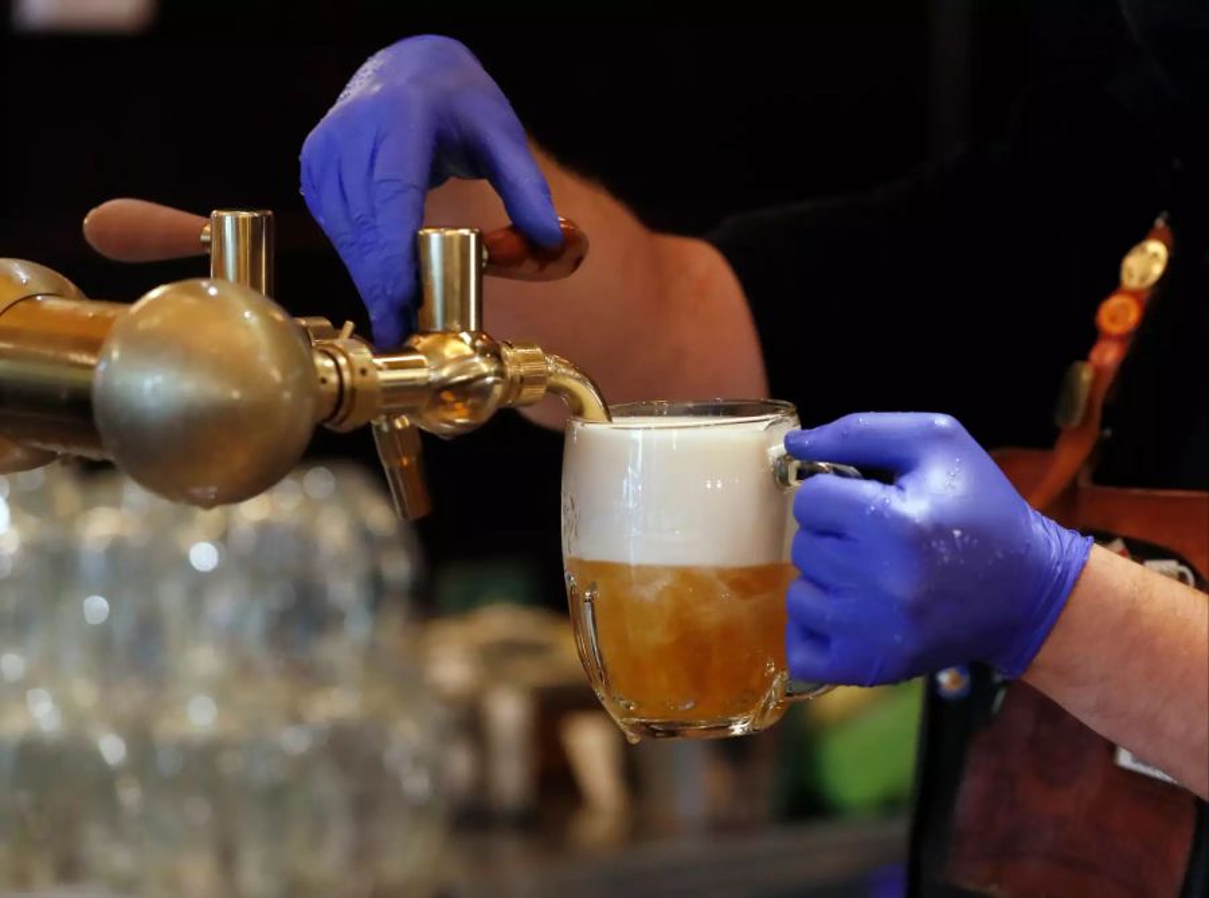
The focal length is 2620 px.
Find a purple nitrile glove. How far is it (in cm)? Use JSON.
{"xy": [413, 157], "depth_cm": 114.3}
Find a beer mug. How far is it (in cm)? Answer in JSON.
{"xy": [685, 562], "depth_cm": 111.4}
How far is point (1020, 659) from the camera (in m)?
1.095
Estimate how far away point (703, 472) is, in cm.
111.6
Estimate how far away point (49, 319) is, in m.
0.916
